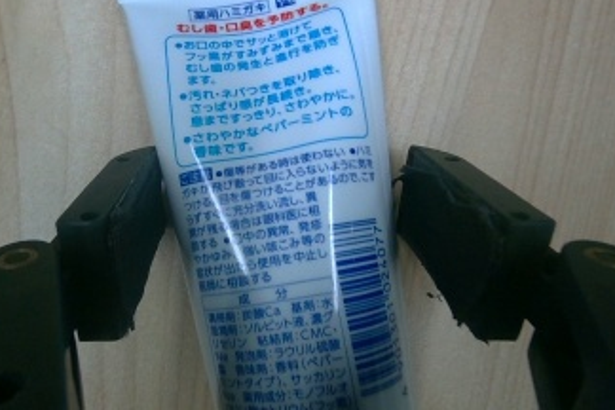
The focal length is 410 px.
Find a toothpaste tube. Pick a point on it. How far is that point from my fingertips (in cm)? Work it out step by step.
Where the fingertips would meet: at (289, 189), depth ≈ 11.2 cm
Toothpaste tube: at (278, 190), depth ≈ 8.3 cm
Ahead = object depth − fingertip depth = 8.3 − 11.2 = -2.9 cm
Right of the fingertips ≈ -0.5 cm
Down from the fingertips ≈ 0.0 cm
Total distance = √(ahead² + right² + down²) = √((-2.9)² + (-0.5)² + 0.0²) = 2.9 cm
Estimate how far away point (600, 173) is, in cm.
10.4
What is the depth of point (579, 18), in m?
0.10
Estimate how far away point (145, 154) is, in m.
0.09
